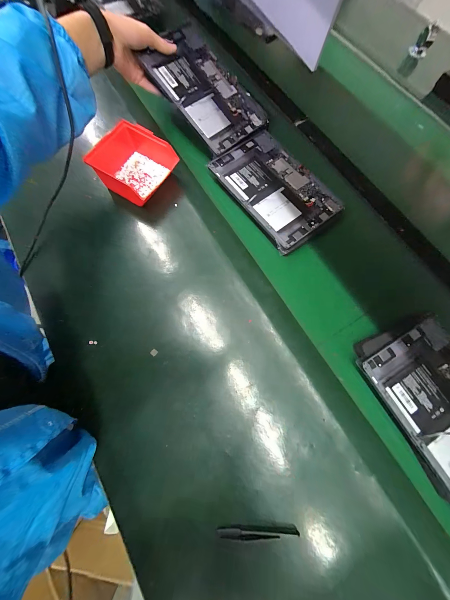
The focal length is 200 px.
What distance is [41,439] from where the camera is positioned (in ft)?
0.624

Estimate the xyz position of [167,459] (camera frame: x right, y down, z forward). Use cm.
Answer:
(-8.6, 24.1, 30.6)

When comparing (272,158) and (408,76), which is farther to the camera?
(408,76)

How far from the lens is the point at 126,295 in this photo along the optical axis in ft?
1.281

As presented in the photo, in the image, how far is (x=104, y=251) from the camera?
15.60 inches

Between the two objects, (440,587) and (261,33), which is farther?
(261,33)

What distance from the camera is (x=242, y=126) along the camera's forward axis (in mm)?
462

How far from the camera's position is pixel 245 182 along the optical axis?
1.382 feet

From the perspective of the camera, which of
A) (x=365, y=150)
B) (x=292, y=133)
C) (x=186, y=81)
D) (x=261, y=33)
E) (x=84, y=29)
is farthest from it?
(x=365, y=150)

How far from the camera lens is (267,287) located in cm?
37.1

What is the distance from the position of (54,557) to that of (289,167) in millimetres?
782

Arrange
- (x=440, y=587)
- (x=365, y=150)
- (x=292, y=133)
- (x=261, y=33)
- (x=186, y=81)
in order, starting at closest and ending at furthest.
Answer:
(x=440, y=587) < (x=186, y=81) < (x=292, y=133) < (x=261, y=33) < (x=365, y=150)

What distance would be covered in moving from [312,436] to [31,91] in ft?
2.120

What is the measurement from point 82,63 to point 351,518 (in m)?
0.809

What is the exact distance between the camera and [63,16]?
1.081ft

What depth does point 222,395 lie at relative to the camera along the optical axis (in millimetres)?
340

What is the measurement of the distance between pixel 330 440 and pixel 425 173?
959mm

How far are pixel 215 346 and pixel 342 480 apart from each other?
27.4cm

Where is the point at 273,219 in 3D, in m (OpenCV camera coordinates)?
(0.098, -0.161, 0.405)

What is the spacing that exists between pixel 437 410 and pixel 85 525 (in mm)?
1100

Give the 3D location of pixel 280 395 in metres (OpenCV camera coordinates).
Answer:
(0.091, 0.156, 0.332)

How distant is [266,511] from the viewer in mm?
286

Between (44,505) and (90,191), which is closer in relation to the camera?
(44,505)
